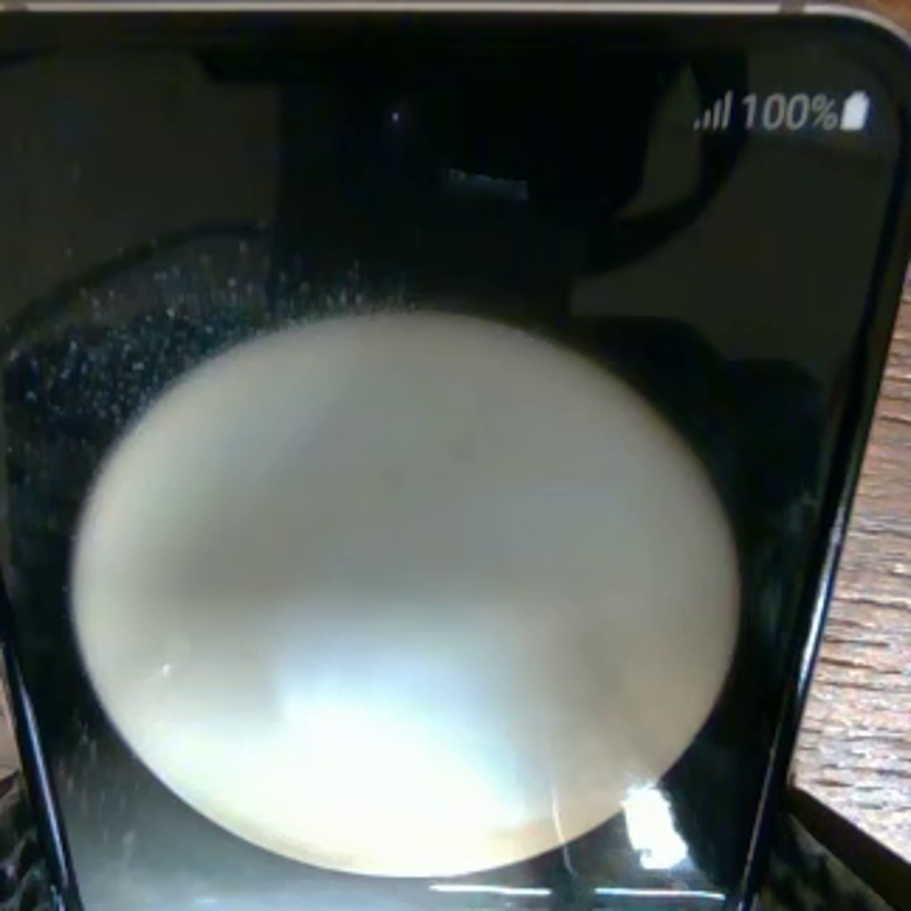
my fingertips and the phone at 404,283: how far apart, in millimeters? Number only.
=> 58
